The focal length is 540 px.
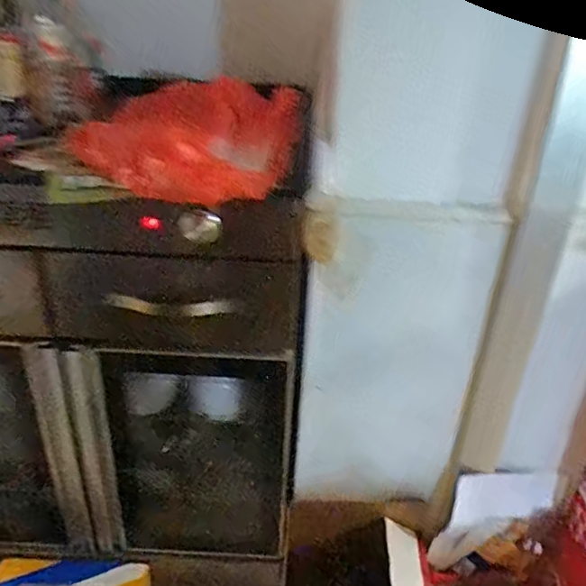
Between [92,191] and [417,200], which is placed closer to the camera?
[92,191]

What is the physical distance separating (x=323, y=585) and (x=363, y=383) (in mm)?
447

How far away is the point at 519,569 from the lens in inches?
40.85

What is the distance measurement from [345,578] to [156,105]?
0.937 metres

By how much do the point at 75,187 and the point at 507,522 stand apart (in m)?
0.938

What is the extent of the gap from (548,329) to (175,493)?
2.472 ft

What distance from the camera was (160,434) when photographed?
993 mm

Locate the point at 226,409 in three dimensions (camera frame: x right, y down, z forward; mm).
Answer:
(-126, 222, 1026)

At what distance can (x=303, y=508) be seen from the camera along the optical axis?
1032 millimetres

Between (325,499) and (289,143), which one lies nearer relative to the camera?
(289,143)

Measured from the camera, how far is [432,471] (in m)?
1.016

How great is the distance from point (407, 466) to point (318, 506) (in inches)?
7.33

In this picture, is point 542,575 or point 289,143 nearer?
point 289,143

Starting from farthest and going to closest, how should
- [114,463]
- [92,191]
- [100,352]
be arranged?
1. [114,463]
2. [100,352]
3. [92,191]

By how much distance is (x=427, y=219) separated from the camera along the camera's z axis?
0.770 m

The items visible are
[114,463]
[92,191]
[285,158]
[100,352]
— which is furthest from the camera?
[114,463]

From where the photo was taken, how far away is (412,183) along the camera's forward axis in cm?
75.7

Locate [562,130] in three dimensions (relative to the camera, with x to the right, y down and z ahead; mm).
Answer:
(340, -206, 682)

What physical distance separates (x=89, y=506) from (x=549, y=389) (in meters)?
0.830

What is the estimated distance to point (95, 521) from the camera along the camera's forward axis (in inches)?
39.04

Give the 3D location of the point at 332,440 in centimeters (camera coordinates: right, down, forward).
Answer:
(7.2, 27.1, 99.3)

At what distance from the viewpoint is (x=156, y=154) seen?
0.673 m

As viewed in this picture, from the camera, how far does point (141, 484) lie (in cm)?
102.6
